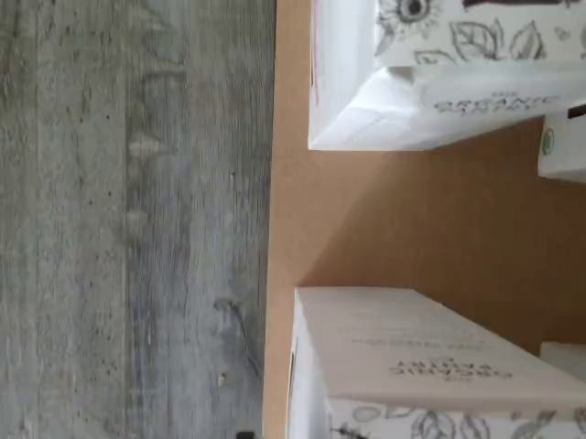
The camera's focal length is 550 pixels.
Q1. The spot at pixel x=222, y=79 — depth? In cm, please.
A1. Around 36.1 cm.

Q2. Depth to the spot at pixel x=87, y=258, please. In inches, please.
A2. 14.1 in from the camera.

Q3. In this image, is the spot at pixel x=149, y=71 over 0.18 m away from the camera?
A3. Yes

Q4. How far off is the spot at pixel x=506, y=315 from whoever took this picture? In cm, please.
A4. 30.5 cm.

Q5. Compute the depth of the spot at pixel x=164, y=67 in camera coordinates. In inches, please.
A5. Estimated at 14.1 in.

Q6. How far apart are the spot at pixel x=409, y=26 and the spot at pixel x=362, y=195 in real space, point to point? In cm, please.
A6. Roughly 18.8 cm in a straight line.

